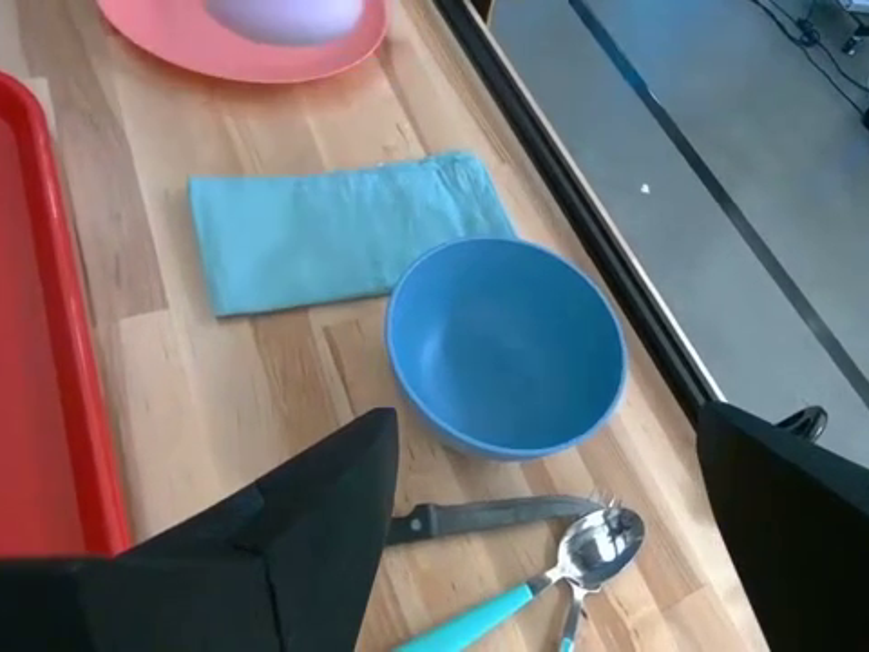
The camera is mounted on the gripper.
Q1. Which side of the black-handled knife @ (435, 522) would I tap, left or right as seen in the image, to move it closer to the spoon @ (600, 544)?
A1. left

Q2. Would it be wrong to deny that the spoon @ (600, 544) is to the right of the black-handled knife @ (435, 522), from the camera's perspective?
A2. yes

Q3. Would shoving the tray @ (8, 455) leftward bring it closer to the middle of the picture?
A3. no

